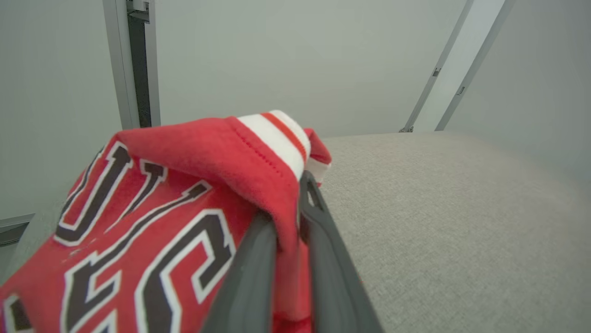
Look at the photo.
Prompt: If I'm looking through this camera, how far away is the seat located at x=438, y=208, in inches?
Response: 10.8

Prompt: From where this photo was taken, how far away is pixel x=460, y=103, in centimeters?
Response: 83.5

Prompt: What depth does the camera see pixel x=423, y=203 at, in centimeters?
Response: 27.7

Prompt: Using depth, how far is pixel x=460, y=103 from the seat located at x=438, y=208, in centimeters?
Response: 77.6

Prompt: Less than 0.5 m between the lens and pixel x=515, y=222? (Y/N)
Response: Y.

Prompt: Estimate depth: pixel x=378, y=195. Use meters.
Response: 0.270

